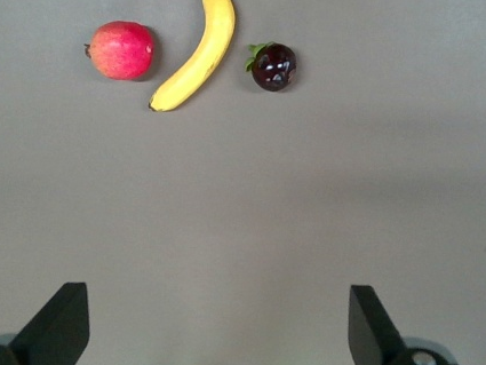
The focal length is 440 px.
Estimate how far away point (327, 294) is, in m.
0.665
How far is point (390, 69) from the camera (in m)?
0.598
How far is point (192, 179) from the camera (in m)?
0.641
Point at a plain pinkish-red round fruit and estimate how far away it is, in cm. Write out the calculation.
Pixel: (119, 49)
Edges: (86, 50), (153, 50)
Size in the image = 153 - 86 = 67 px
True size ≈ 8.4 cm
Distance from the camera = focal length * true size / size in the image = 440 * 8.4 / 67 = 55.2 cm
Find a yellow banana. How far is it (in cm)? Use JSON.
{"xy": [200, 65], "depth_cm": 57.3}
